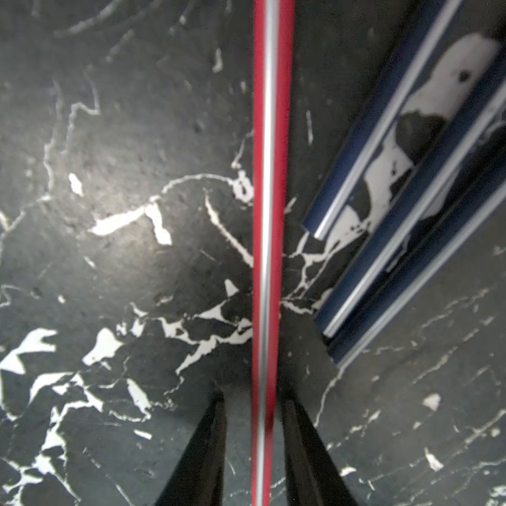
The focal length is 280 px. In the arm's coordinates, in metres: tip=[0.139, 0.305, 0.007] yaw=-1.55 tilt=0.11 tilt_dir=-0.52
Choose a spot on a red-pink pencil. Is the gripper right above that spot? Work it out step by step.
Red-pink pencil: at (268, 219)
Where the gripper would land: (258, 418)
Offset right in the picture ≈ 0.001 m
Offset up in the picture ≈ 0.065 m
Picture right, in the arm's axes = (cos(yaw), sin(yaw)) = (cos(-1.55), sin(-1.55)) = (0.021, -1.000)
Picture up, in the arm's axes = (-sin(yaw), cos(yaw)) = (1.000, 0.021)
Move = offset right · picture right + offset up · picture up = 0.001 · (0.021, -1.000) + 0.065 · (1.000, 0.021) = (0.065, 0.000) m
Goal = tip + move = (0.139, 0.305) + (0.065, 0.000) = (0.204, 0.305) m
Length of the move = √(0.065² + 0.000²) = 0.065 m
Lined up (within 0.02 m)? 0.065 ≥ 0.02, so no
